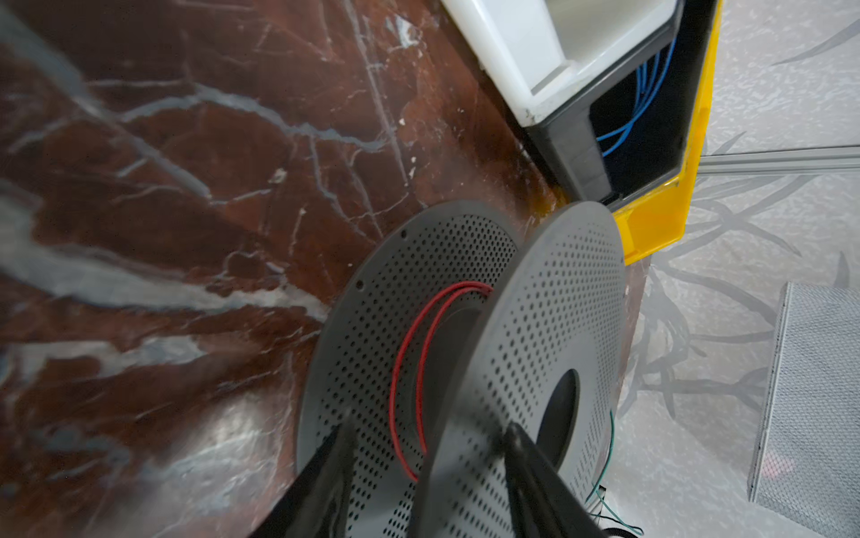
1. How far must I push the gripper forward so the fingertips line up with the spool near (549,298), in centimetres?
Roughly 2.9 centimetres.
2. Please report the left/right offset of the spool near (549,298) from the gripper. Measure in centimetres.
That's 4.4 centimetres right.
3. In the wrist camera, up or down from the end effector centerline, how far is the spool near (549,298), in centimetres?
Nudge it 3.1 centimetres up.
